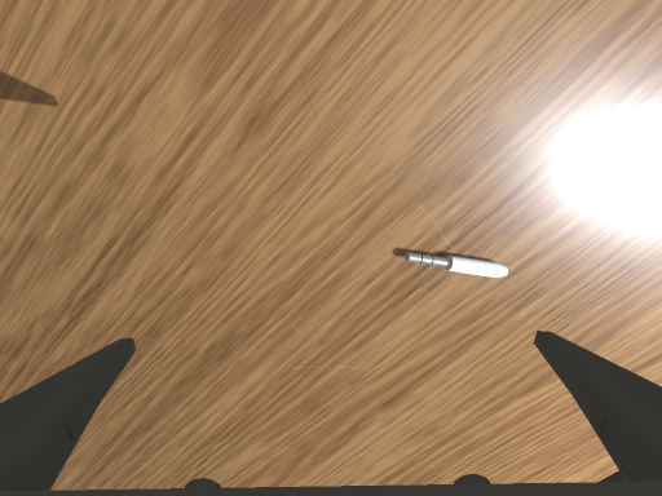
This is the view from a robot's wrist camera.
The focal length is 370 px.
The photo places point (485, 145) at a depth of 8.6 inches.
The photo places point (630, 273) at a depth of 10.6 inches.
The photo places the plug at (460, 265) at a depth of 9.6 inches.
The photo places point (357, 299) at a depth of 10.3 inches.
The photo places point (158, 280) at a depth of 9.6 inches.
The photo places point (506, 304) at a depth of 10.8 inches.
